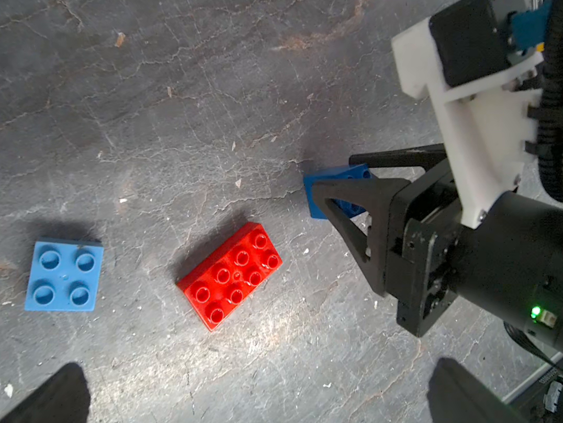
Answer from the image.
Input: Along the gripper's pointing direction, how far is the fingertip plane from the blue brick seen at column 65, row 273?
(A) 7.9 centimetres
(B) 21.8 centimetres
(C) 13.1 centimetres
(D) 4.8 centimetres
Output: (A) 7.9 centimetres
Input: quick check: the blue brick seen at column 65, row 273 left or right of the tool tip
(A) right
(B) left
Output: (B) left
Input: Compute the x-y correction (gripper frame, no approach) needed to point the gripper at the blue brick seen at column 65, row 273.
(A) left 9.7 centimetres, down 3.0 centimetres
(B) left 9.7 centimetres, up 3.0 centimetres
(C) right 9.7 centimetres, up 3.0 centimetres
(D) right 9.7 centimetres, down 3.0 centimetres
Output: (A) left 9.7 centimetres, down 3.0 centimetres
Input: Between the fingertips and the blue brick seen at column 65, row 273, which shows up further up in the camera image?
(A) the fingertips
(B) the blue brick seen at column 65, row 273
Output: (B) the blue brick seen at column 65, row 273
